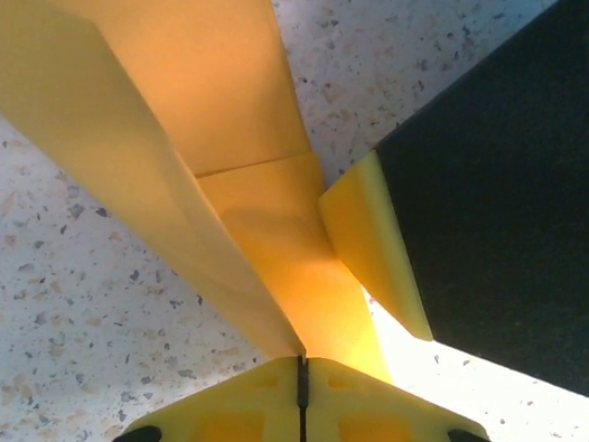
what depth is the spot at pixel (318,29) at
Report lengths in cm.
10.5
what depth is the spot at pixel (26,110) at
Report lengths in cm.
9.4
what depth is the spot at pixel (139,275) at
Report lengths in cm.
10.4
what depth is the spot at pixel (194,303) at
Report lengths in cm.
10.7
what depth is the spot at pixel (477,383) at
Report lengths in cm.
12.2
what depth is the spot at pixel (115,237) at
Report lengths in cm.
10.2
